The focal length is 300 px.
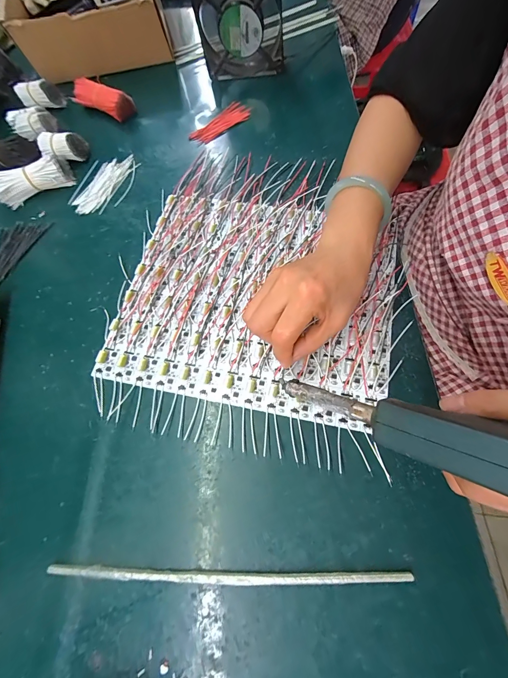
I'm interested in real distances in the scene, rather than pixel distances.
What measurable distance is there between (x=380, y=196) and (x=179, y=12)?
0.60m

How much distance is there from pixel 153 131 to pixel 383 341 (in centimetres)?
43.3

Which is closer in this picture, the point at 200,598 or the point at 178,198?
the point at 200,598

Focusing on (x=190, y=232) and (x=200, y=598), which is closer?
(x=200, y=598)

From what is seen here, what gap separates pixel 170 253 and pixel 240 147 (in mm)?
187

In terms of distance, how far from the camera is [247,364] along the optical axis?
0.997ft

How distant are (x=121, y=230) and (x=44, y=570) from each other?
33.7cm

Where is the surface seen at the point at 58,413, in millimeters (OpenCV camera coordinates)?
(-185, 68, 313)

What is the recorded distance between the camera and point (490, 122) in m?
0.17

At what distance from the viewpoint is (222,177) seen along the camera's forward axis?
1.251 ft

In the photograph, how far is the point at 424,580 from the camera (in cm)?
23.5

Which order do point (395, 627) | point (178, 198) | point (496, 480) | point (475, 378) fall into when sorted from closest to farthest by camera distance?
point (496, 480)
point (395, 627)
point (475, 378)
point (178, 198)

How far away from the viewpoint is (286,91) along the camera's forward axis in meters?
0.43

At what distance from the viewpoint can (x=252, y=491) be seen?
27.1 centimetres

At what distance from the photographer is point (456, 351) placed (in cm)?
33.1

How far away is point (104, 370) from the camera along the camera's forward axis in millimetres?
321

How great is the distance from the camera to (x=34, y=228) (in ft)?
1.29

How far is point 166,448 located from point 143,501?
44 mm

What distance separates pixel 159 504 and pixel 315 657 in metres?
0.16

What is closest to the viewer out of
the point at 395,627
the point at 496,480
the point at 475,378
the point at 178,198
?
the point at 496,480

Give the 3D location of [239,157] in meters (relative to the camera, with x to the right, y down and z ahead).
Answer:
(-0.017, -0.251, 0.392)

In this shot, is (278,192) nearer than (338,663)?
No

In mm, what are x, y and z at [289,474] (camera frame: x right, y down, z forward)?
(33, 115, 270)
